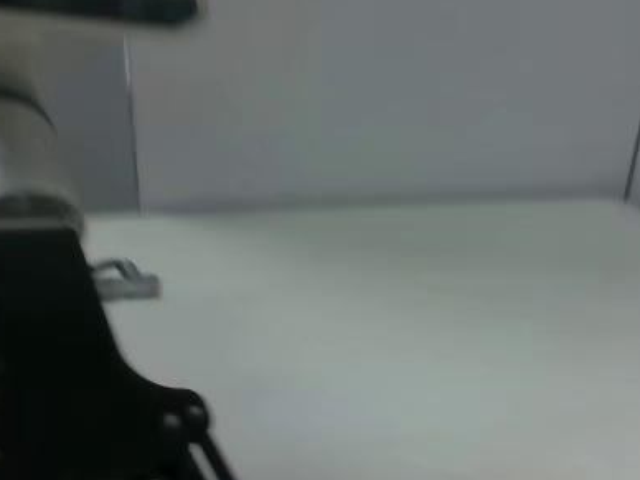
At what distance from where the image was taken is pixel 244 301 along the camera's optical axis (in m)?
0.684

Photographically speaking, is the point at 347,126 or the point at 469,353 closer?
the point at 469,353

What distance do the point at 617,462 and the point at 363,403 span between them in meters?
0.145

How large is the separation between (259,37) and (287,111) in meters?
0.062

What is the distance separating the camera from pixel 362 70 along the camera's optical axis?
77.1cm

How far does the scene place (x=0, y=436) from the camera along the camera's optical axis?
299 mm

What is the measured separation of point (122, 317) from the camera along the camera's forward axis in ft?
2.170

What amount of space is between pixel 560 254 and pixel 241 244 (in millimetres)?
241

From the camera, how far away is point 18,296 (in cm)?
32.2

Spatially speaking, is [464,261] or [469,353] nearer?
[469,353]

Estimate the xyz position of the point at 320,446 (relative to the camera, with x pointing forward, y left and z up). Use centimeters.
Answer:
(54.7, 0.0, -11.4)

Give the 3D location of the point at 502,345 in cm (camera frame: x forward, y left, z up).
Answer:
(64.0, -11.7, -6.8)

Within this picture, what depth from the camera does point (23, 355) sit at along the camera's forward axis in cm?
31.2

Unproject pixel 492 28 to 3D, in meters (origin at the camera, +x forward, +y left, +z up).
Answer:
(0.770, -0.132, 0.162)

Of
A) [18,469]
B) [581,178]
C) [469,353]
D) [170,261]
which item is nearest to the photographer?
[18,469]

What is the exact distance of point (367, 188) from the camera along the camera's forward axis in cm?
81.8

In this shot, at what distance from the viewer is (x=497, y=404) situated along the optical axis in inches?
22.97

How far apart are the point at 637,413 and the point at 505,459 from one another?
9.4 cm

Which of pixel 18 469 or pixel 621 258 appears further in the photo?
pixel 621 258

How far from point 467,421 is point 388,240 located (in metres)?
0.228

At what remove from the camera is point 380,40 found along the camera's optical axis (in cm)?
76.2

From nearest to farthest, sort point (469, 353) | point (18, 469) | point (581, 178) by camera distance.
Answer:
point (18, 469)
point (469, 353)
point (581, 178)

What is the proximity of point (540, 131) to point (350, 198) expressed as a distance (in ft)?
0.539
